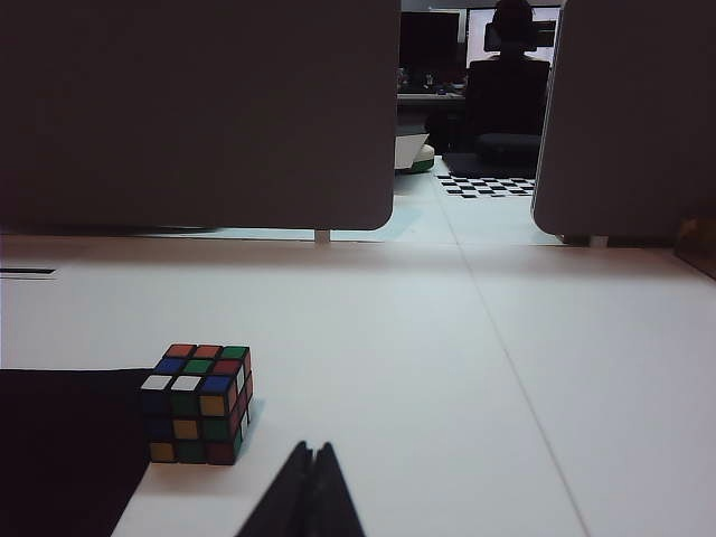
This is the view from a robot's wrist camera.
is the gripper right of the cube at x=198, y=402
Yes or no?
Yes
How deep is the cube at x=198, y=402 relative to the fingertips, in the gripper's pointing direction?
Approx. 165mm.
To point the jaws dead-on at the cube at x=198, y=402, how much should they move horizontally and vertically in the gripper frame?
99mm left, 158mm down.
